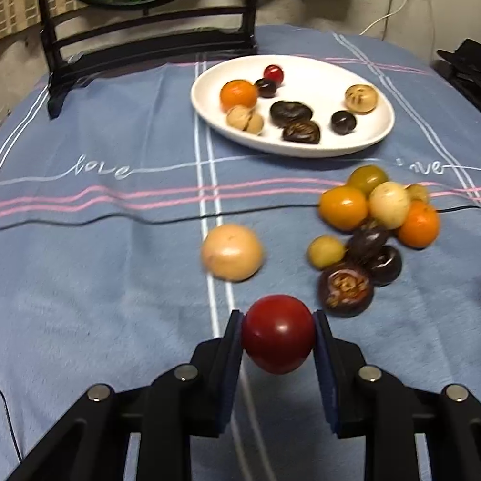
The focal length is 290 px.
Suppose you stand behind the camera facing the same way. Which shoulder, left or right, is the white oval plate located at (x=381, y=131) farther from?
(1) left (2) right
1
Moving your eyes upward from the bottom of the picture, which do you hit first: the pale round fruit located at (x=231, y=253) or the round red fruit located at (x=278, y=340)?
(1) the pale round fruit (2) the round red fruit
2
Would swinging the camera left bring the white oval plate located at (x=381, y=131) closer to the middle of the image?
(1) yes (2) no
2
If the photo were a map with north at the top, would the pale round fruit located at (x=231, y=253) be south of the round red fruit located at (x=278, y=340)?
(1) yes (2) no
2
